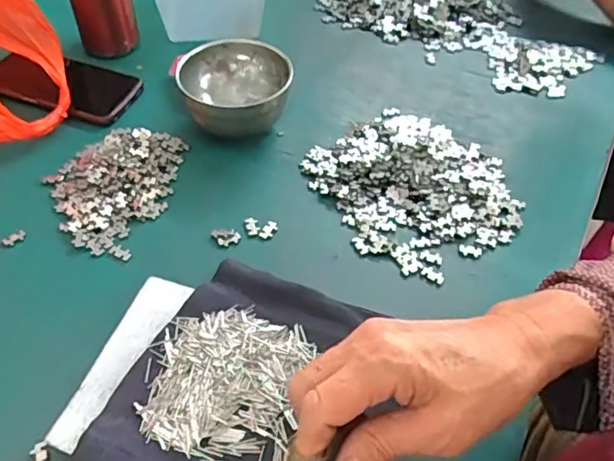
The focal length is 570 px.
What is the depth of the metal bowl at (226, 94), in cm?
55.8
